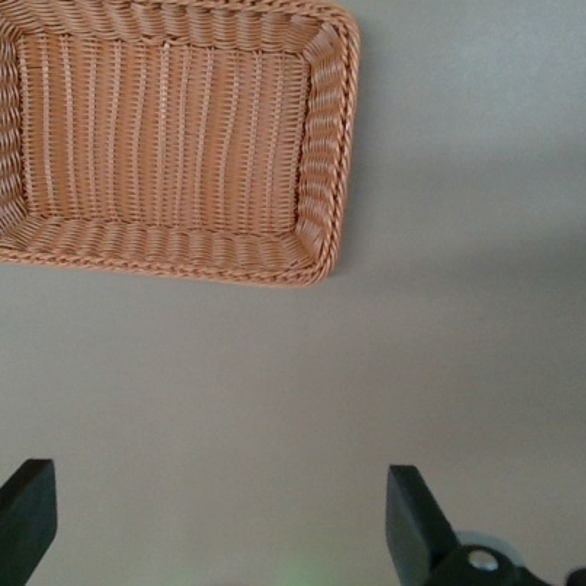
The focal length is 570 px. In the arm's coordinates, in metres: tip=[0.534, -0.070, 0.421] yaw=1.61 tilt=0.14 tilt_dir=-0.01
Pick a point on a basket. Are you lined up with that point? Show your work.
Basket: pixel (151, 130)
Spot straight below the gripper: (249, 255)
Error right in the picture ~ -0.091 m
Error up in the picture ~ 0.120 m
Picture right, in the arm's axes = (cos(yaw), sin(yaw)) = (cos(1.61), sin(1.61)) = (-0.039, 0.999)
Picture up, in the arm's axes = (-sin(yaw), cos(yaw)) = (-0.999, -0.039)
Move = error right * picture right + error up * picture up = -0.091 * (-0.039, 0.999) + 0.120 * (-0.999, -0.039) = (-0.116, -0.096) m
New position = tip + move = (0.534, -0.070) + (-0.116, -0.096) = (0.418, -0.166) m
Distance to move = sqrt((-0.116)**2 + (-0.096)**2) = 0.151 m
Lined up (within 0.02 m)? 0.151 >= 0.02, so no
